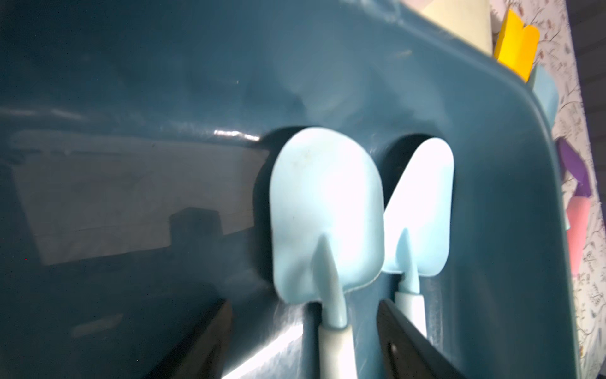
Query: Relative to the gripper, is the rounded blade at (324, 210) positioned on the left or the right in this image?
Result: right
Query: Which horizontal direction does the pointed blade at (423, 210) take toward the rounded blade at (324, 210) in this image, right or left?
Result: left
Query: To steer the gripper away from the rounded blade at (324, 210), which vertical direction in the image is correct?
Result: down
